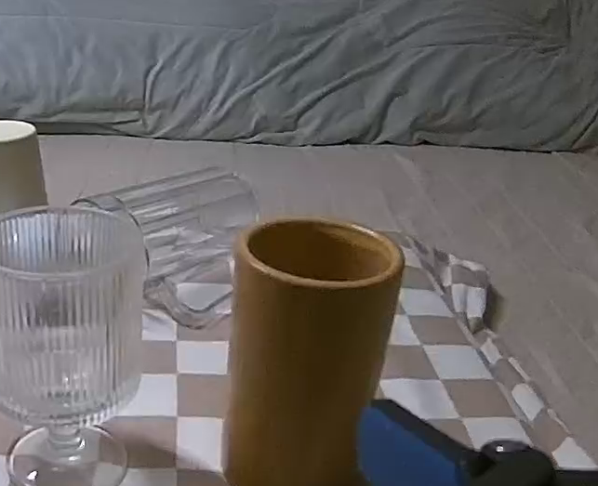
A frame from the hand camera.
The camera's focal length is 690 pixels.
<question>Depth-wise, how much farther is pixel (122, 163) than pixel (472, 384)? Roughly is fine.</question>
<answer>55cm</answer>
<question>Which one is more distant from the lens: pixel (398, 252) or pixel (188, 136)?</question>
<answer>pixel (188, 136)</answer>
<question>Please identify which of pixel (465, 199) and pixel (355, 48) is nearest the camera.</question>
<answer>pixel (465, 199)</answer>
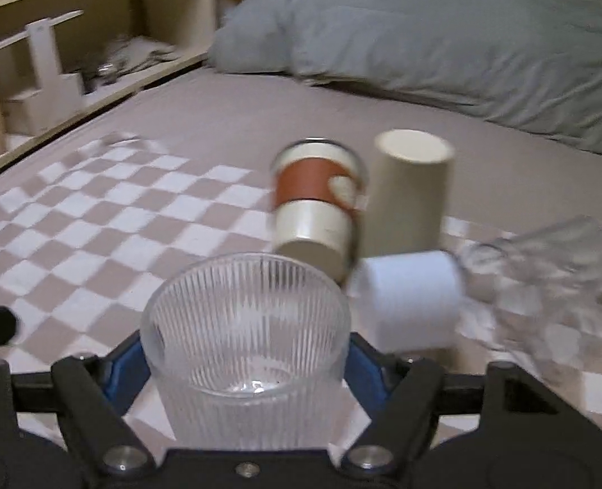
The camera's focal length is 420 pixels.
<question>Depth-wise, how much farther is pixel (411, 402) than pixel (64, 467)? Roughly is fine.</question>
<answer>3cm</answer>
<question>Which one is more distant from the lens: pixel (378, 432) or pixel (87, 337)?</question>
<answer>pixel (87, 337)</answer>
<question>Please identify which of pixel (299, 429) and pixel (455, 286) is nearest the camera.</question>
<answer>pixel (299, 429)</answer>
